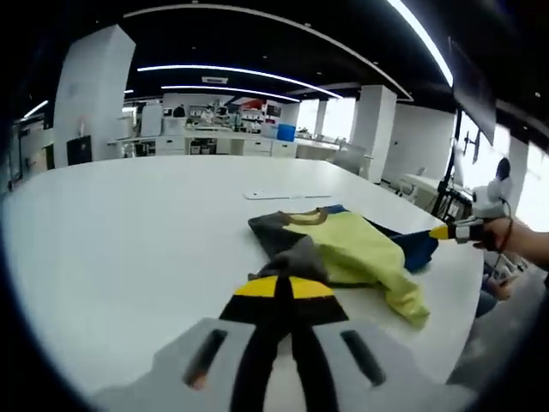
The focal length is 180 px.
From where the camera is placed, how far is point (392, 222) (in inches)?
18.98

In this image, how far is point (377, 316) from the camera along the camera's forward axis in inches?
7.40

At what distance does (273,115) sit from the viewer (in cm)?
505.4

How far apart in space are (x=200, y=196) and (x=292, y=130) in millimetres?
2457

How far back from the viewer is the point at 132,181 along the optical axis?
47.8 centimetres

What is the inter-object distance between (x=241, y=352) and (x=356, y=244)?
26.6cm

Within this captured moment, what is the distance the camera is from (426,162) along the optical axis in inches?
141.80

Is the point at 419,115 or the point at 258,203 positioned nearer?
the point at 258,203

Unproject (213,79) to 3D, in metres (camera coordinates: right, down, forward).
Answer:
(-2.322, -4.152, 4.805)

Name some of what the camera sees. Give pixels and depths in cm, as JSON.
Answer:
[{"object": "white table", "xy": [129, 223], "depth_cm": 28.3}]

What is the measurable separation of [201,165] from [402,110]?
18.992 feet

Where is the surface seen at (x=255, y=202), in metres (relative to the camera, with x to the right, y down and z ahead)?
(-0.070, 0.001, 0.480)

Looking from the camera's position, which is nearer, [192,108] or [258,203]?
[258,203]

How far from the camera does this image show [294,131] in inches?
104.71

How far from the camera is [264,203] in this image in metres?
0.48

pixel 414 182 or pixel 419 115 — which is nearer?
pixel 414 182

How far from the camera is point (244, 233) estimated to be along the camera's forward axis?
34.2 centimetres

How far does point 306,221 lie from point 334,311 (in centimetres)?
33.8
